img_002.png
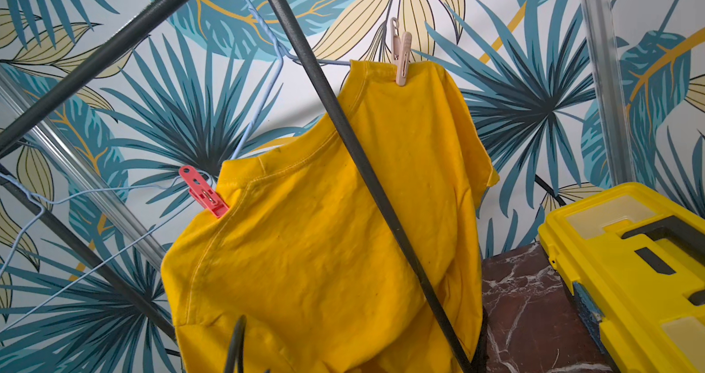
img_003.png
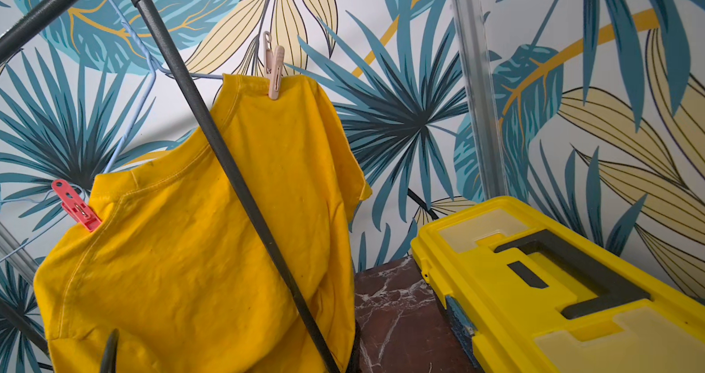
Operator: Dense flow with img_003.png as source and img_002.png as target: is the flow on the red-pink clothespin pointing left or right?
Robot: right
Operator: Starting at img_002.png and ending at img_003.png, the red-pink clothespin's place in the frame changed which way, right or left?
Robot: left
